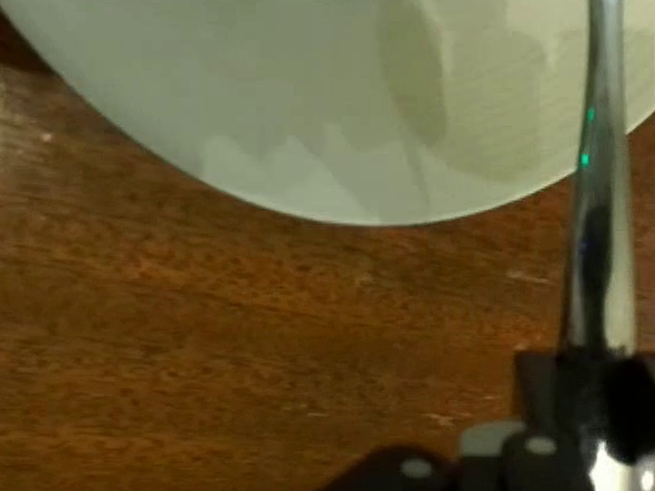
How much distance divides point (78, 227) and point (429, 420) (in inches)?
5.63

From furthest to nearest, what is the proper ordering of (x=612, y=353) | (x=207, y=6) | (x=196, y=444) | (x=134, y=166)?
(x=196, y=444)
(x=134, y=166)
(x=207, y=6)
(x=612, y=353)

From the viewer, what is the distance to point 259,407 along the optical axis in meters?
0.257

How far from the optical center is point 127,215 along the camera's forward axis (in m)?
0.211

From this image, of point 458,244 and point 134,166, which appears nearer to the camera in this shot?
point 134,166

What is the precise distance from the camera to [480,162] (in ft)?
0.720

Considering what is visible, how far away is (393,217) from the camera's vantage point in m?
0.211

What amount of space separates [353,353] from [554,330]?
0.085m

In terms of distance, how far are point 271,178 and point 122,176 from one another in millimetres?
38

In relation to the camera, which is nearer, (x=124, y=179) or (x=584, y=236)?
(x=584, y=236)

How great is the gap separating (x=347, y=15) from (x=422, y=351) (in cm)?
12.3

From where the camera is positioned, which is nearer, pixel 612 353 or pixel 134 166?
pixel 612 353

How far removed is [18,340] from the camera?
21.3 cm

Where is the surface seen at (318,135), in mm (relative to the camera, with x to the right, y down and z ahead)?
(-2, -24, 193)

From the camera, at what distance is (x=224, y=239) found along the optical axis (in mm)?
226

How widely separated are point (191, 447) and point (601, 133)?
0.498ft

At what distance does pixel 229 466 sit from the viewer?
10.33 inches

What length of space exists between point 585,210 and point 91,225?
11.3 centimetres

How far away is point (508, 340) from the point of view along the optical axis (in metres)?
0.296

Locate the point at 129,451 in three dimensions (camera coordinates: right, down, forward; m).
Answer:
(-0.054, 0.057, 0.243)

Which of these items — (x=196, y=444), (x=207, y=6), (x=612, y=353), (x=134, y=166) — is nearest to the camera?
(x=612, y=353)

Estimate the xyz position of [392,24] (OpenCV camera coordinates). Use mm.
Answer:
(15, -48, 195)

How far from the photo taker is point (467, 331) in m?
0.285
